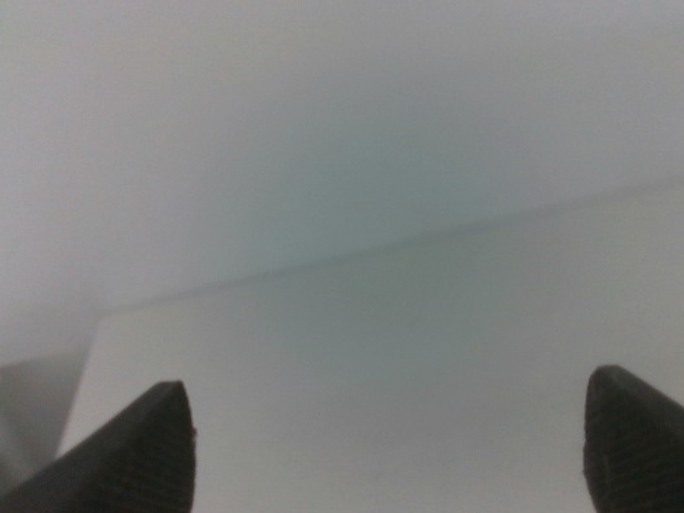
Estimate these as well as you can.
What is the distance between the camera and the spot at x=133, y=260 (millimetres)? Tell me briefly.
I'd estimate 629 mm.
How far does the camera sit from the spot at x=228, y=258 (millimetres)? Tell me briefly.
About 640 mm.
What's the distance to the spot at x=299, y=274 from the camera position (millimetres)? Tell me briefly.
It's 645 mm away.
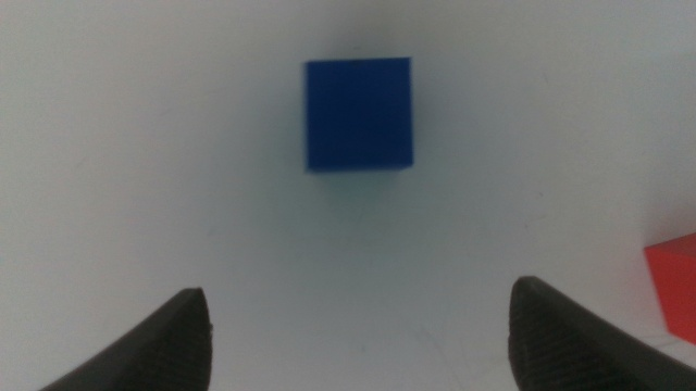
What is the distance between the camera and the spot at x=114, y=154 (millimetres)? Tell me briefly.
I'd estimate 280 mm.
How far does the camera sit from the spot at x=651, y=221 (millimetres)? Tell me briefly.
About 285 mm.
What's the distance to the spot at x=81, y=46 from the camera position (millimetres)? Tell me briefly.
It's 281 mm away.
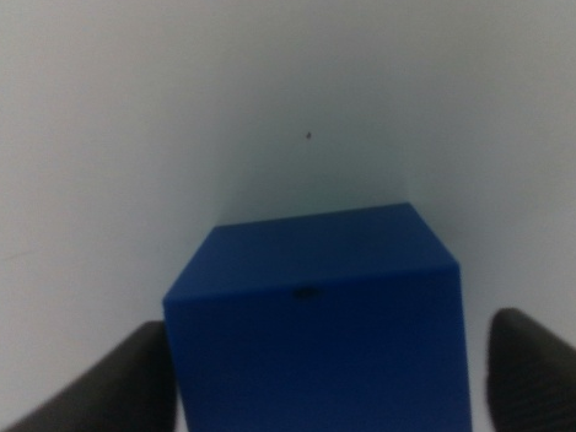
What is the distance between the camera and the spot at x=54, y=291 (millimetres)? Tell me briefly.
I'd estimate 153 mm.
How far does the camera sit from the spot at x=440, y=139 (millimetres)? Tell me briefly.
About 141 mm.
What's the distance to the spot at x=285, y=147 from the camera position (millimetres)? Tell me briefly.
It's 143 mm away.
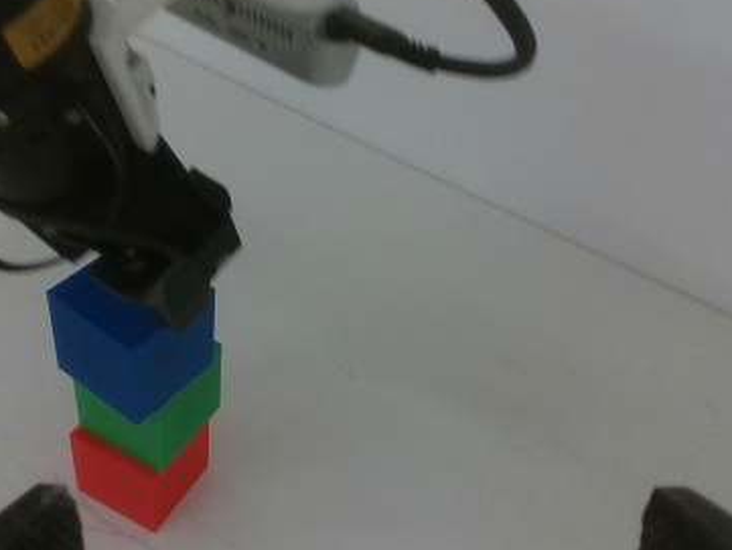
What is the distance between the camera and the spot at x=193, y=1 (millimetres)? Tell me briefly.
I'd estimate 312 mm.
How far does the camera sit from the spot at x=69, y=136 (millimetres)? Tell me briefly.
About 274 mm.
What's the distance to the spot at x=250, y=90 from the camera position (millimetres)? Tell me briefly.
It's 788 mm away.
